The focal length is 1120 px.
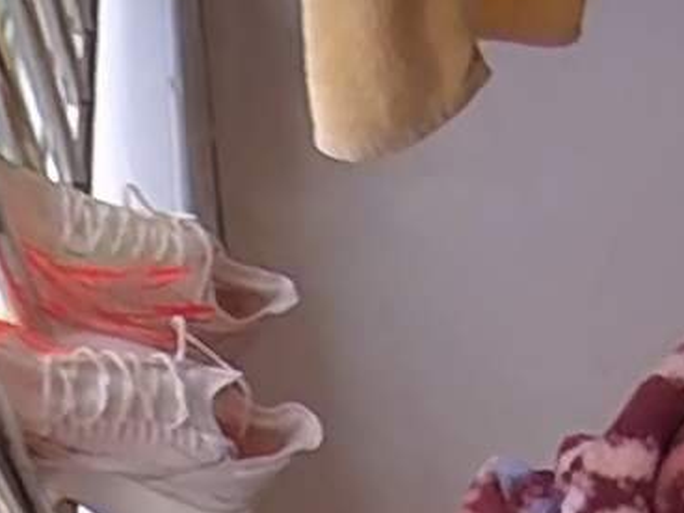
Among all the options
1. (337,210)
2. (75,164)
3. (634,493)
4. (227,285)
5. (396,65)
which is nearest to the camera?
(634,493)

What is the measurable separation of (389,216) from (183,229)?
1.002 m

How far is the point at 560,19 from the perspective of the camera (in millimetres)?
1019

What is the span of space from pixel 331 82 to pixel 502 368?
111.0 cm

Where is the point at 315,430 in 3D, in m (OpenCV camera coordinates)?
(-0.018, 0.116, 0.752)

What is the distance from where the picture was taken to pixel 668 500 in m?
0.289

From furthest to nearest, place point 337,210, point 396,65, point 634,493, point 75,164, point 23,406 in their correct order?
1. point 337,210
2. point 75,164
3. point 396,65
4. point 23,406
5. point 634,493

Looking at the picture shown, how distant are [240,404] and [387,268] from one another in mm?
1094

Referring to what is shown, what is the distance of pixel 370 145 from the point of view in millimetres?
797

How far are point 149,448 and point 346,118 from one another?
27.4 cm

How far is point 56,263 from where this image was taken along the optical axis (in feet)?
2.465

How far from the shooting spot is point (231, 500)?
742 mm

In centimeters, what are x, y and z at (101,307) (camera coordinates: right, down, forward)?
(-16.6, 3.5, 77.1)

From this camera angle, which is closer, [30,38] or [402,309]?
[30,38]

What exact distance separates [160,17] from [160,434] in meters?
0.919

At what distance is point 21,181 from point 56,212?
33mm

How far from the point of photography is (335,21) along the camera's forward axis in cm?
73.9

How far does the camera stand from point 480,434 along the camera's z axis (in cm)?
196.0

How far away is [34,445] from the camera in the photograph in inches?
24.84

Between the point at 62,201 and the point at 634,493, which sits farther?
the point at 62,201

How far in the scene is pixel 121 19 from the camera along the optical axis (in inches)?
58.11

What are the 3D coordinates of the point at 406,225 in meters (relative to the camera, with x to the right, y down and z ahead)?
(0.100, -0.048, 1.767)
